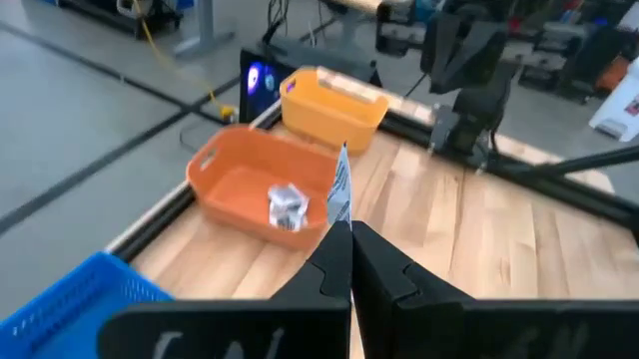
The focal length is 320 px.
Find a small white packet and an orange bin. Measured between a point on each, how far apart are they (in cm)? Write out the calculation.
Small white packet: at (340, 212), depth ≈ 11.3 cm
Orange bin: at (247, 161), depth ≈ 53.5 cm
Gap across the image ≈ 13.8 cm
Depth gap = 53.5 - 11.3 = 42.2 cm
Total distance = √(gap across the image² + depth gap²) = √(13.8² + 42.2²) = 44.4 cm
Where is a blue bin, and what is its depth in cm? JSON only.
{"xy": [50, 330], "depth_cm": 31.7}
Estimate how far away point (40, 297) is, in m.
0.299
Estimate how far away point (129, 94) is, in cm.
203.7
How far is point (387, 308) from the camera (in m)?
0.064
